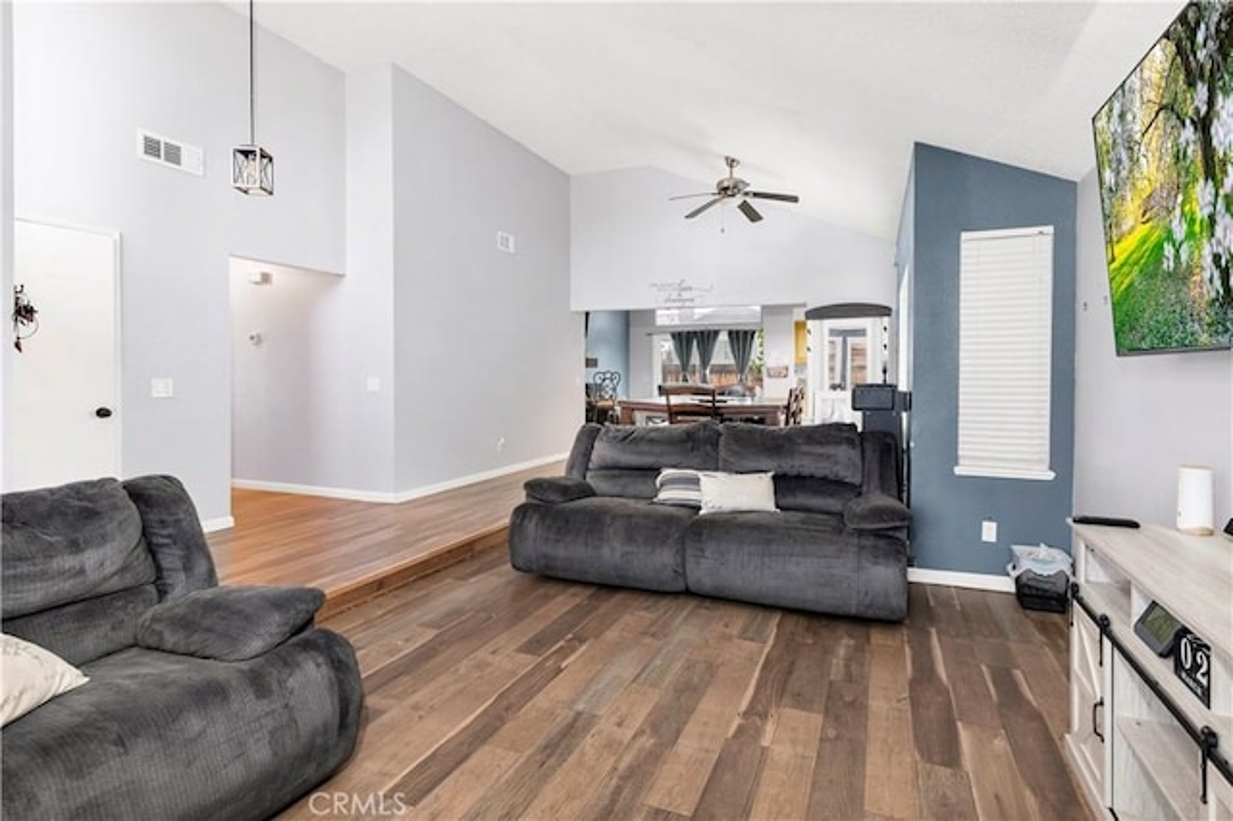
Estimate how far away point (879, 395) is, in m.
4.191
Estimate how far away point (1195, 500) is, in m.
1.873
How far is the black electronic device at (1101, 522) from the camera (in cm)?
206.1
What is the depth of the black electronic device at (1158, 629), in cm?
152.5
